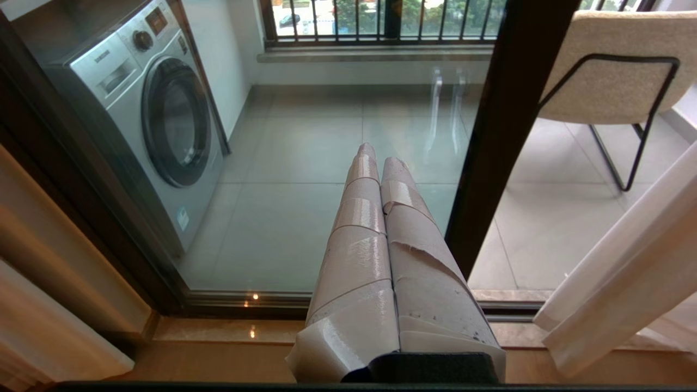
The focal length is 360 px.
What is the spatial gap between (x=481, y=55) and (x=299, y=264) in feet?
2.423

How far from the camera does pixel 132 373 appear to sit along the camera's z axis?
3.724 feet

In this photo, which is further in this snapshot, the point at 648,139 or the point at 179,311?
the point at 648,139

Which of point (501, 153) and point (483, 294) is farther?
point (483, 294)

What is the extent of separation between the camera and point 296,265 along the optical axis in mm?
1059

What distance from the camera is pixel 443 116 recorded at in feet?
2.191

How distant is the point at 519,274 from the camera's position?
4.603 ft

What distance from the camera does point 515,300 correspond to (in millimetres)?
1285

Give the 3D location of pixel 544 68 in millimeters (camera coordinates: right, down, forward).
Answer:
(319, -217, 565)

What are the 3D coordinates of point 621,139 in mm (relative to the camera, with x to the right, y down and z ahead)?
(1512, -350, 1912)

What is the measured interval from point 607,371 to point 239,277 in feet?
4.009

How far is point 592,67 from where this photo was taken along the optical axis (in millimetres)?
1260

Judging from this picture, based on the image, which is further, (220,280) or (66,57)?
(220,280)

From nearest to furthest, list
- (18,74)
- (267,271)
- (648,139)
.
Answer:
(18,74), (267,271), (648,139)

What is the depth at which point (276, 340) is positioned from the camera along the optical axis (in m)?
1.199

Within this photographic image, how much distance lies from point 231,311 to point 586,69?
1.545m

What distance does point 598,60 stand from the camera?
1.234m

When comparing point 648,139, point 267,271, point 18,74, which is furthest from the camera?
point 648,139

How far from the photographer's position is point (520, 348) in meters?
1.172

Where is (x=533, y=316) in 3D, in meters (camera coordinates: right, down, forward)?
(0.655, 0.399, 1.230)

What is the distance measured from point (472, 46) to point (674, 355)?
1.283 metres

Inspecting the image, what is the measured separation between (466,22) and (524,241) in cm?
120.9

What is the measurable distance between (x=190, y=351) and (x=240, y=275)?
339mm
